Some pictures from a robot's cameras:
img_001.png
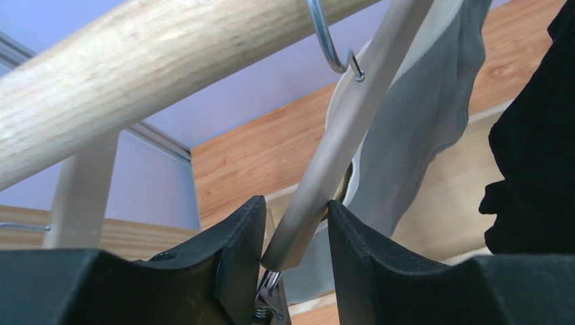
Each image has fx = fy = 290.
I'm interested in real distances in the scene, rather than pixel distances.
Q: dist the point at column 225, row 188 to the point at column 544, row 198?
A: approx 63.0 centimeters
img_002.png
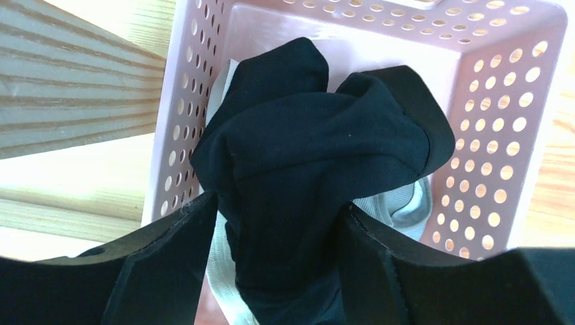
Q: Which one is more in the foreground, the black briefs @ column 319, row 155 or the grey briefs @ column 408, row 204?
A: The black briefs, by the look of it.
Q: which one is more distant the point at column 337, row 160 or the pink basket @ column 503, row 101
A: Farther: the pink basket @ column 503, row 101
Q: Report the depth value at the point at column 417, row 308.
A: It's about 5.8 centimeters away.
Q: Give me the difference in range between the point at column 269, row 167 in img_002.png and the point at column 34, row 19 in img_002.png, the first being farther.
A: Depth difference is 4.1 centimeters.
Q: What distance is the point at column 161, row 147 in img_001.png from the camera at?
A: Estimated at 73.0 centimeters.
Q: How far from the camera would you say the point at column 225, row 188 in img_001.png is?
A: Close to 72.6 centimeters.
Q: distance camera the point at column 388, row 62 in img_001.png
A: Roughly 11.7 centimeters from the viewpoint.
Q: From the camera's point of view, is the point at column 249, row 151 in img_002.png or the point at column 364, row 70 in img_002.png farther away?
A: Probably the point at column 364, row 70 in img_002.png.
